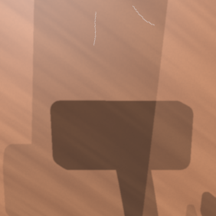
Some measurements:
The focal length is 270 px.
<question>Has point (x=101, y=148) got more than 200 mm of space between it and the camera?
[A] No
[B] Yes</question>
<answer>A</answer>
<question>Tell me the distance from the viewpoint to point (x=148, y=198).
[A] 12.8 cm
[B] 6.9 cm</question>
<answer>A</answer>
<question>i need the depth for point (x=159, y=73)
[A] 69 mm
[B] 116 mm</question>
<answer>B</answer>
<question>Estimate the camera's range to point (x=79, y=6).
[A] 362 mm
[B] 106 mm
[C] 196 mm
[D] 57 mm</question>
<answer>B</answer>
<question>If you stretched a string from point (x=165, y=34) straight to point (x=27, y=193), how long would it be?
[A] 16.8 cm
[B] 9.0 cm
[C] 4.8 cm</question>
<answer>B</answer>
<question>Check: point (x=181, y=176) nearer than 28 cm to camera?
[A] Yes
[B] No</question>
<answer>A</answer>
